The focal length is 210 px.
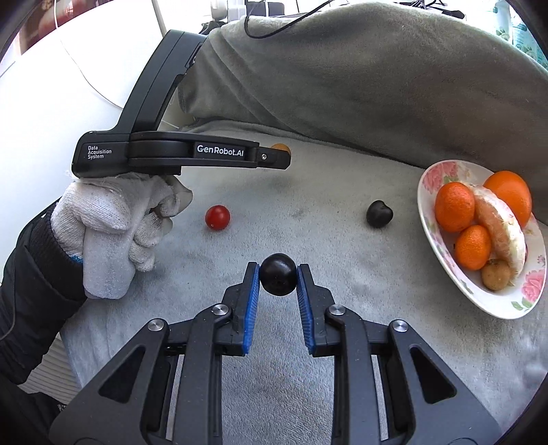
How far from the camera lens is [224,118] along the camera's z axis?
362 millimetres

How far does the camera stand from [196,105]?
355 mm

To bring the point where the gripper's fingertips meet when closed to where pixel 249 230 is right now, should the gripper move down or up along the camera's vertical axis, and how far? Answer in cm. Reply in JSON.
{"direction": "up", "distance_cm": 2.4}

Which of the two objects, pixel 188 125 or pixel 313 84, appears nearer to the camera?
pixel 313 84

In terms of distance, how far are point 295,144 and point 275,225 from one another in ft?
0.476

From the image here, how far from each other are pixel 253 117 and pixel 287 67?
13.2cm

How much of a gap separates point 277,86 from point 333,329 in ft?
0.917

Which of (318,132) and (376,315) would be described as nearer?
(376,315)

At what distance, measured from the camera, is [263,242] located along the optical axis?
0.618ft

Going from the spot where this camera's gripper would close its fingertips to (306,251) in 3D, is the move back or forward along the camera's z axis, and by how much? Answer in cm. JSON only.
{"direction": "forward", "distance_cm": 4.5}

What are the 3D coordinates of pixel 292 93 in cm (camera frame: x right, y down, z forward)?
(2.3, -16.1, 24.3)

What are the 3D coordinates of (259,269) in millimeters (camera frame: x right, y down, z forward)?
(-9, 30, 117)

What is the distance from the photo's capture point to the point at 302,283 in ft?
0.325

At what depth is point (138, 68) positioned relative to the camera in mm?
277

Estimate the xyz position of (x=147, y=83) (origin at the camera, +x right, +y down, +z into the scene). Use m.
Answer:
(-0.078, -0.081, 0.091)

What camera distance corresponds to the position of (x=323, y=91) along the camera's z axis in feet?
0.703

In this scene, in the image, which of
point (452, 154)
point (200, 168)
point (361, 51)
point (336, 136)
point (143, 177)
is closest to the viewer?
point (143, 177)

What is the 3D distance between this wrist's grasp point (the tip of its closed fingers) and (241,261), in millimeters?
58

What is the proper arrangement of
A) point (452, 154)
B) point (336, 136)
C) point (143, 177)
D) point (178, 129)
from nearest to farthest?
point (143, 177)
point (452, 154)
point (336, 136)
point (178, 129)

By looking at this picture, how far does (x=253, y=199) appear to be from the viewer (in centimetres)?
22.9

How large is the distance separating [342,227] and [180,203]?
14.0 cm

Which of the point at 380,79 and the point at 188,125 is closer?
the point at 380,79

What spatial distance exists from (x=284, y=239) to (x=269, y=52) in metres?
0.221

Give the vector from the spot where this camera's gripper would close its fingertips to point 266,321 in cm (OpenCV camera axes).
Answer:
(-0.7, 4.0, 1.0)

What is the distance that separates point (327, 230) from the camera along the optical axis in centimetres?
18.4

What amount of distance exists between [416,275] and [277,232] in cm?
12.8

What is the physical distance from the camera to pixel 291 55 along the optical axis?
0.622 ft
